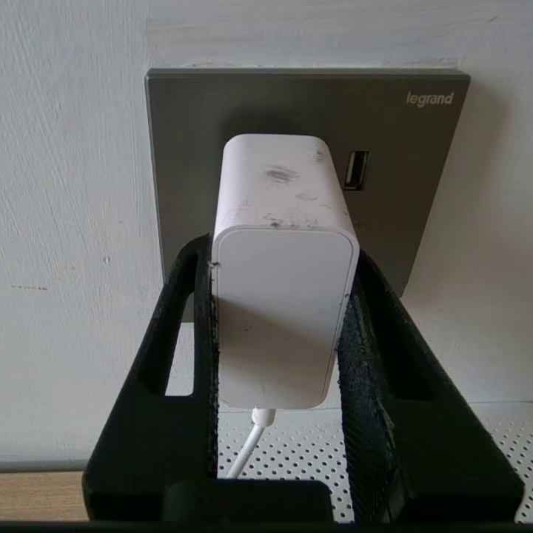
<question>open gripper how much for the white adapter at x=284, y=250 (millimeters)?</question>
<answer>29</answer>
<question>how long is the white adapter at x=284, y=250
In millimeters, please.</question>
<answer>70</answer>
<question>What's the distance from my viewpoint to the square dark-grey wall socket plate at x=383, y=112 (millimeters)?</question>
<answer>130</answer>
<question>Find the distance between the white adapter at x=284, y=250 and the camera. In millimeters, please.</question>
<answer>96</answer>
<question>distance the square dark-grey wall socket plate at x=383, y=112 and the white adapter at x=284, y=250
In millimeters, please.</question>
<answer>60</answer>
